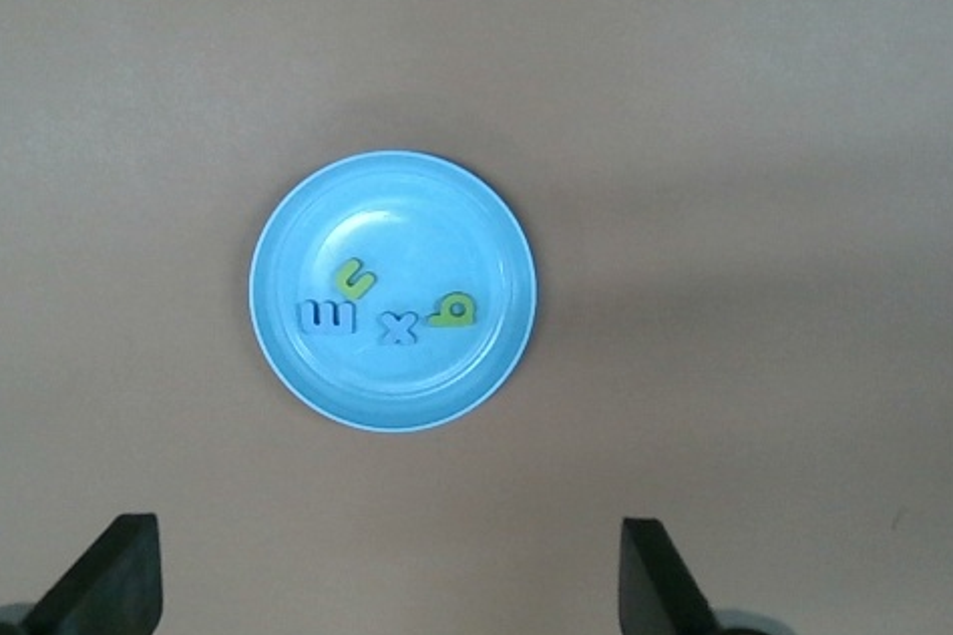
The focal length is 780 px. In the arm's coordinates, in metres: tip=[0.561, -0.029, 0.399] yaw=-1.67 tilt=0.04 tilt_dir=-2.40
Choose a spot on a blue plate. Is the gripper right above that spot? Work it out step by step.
Blue plate: at (395, 268)
Where the gripper would land: (406, 289)
Gap right in the picture ≈ -0.008 m
Gap up in the picture ≈ 0.016 m
Picture right, in the arm's axes = (cos(yaw), sin(yaw)) = (cos(-1.67), sin(-1.67)) = (-0.099, -0.995)
Picture up, in the arm's axes = (-sin(yaw), cos(yaw)) = (0.995, -0.099)
Move = gap right × picture right + gap up × picture up = -0.008 × (-0.099, -0.995) + 0.016 × (0.995, -0.099) = (0.017, 0.006) m
Goal = tip + move = (0.561, -0.029) + (0.017, 0.006) = (0.578, -0.023) m
Length of the move = √(0.017² + 0.006²) = 0.018 m
Lined up (within 0.02 m)? 0.018 < 0.02, so yes
